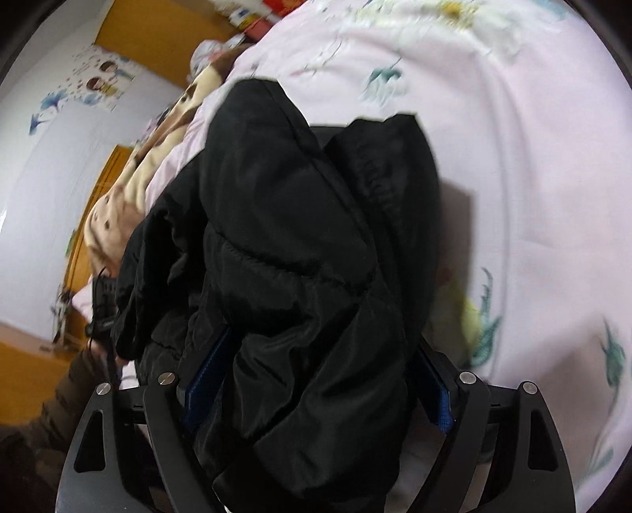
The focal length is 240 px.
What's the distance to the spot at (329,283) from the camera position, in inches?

Approximately 2.8 in.

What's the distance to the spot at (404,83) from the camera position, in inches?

Approximately 6.1 in.

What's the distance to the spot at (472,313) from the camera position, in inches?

Approximately 3.8 in.

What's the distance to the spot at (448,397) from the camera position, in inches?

Approximately 2.4 in.

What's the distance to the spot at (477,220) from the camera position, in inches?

Approximately 4.2 in.

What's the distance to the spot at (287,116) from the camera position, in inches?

Approximately 3.2 in.

